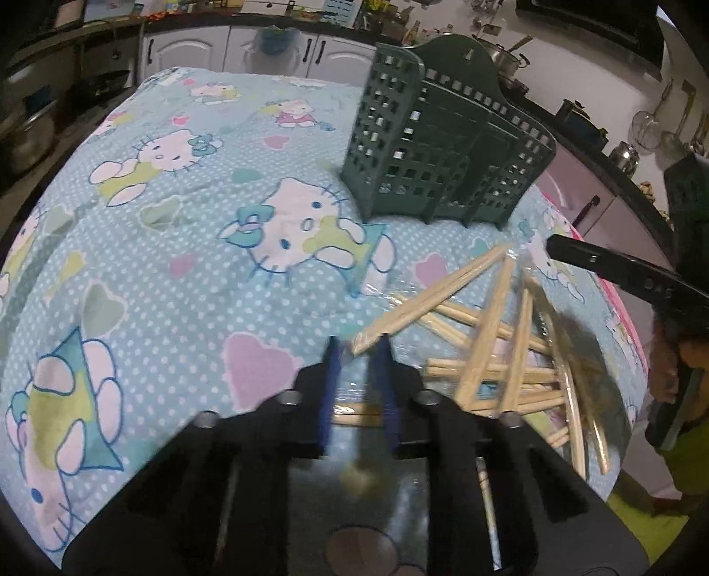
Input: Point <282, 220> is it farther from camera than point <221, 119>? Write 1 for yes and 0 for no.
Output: 0
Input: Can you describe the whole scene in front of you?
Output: I'm looking at a table covered with a light blue Hello Kitty cloth, with a loose pile of wooden chopsticks, some in clear wrapping, and a dark green perforated plastic basket on it. My dark gripper jaws are at the bottom of the view, and another dark gripper-like device is held by a hand on the right. Behind the table is a kitchen with pale cabinets, dark countertops and various pots and utensils.
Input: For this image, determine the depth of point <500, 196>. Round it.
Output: 23cm.
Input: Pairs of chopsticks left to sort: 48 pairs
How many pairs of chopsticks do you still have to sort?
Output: 48 pairs left.
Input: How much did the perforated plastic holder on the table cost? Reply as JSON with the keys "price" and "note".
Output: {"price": null, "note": "I can't tell what the holder cost from a photo."}
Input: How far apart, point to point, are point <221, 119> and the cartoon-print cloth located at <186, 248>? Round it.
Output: 21cm.
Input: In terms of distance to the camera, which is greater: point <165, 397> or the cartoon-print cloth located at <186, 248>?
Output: The cartoon-print cloth located at <186, 248>.
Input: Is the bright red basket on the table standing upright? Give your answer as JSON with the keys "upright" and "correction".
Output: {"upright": true, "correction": "The basket is dark green, not bright red."}
